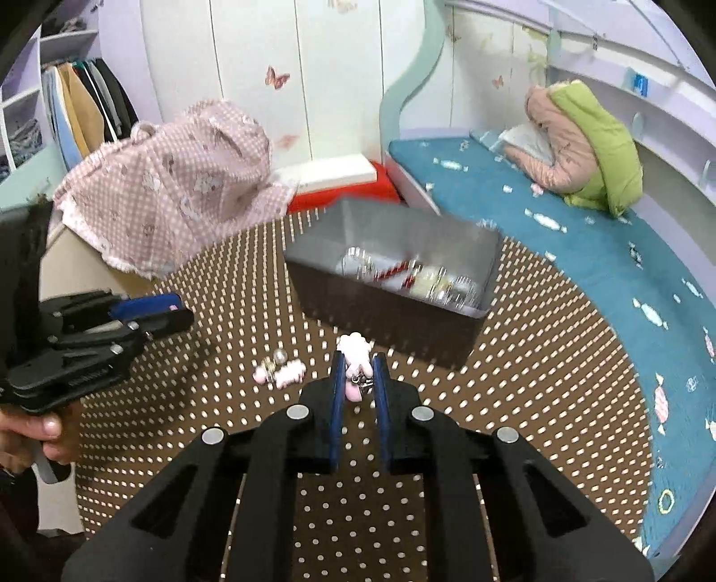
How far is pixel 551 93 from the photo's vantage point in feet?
2.43

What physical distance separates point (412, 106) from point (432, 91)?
0.491ft

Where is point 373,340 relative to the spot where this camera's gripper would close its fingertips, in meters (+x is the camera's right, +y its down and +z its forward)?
(0.011, 0.001, 0.082)

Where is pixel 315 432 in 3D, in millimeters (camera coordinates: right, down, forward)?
(-12, 39, 68)

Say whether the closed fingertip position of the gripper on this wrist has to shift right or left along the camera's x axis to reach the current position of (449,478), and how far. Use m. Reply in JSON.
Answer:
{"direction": "right", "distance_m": 0.019}

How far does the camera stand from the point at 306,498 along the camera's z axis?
136 mm

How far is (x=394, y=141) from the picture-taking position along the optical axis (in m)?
1.31

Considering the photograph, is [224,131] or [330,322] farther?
[224,131]

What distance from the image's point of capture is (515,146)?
1.04 metres

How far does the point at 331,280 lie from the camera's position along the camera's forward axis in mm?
181

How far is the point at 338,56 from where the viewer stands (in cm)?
95.9

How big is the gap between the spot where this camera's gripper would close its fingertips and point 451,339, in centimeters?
6.9

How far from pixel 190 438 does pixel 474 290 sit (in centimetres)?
27.0

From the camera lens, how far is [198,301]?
262 millimetres

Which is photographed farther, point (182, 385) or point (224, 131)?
point (224, 131)

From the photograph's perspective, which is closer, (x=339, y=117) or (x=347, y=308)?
(x=347, y=308)

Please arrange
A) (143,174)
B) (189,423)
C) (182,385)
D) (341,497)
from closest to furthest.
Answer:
1. (341,497)
2. (189,423)
3. (182,385)
4. (143,174)

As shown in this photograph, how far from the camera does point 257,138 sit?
0.95 meters

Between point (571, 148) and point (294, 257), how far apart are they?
119.4 centimetres

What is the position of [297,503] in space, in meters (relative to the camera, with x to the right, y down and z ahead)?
(-0.038, 0.134, 0.134)

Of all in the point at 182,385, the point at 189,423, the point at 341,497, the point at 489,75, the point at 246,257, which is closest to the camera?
the point at 341,497

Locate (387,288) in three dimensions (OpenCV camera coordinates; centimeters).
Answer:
(1.8, -0.2, 16.2)

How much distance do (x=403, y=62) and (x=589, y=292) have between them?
4.283 feet

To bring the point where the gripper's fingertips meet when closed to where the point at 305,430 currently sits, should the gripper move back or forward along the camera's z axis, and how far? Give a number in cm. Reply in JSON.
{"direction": "back", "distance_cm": 6.1}

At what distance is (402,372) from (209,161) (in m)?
0.89

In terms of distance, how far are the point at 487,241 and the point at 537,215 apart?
0.85m

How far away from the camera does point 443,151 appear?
1.20 m
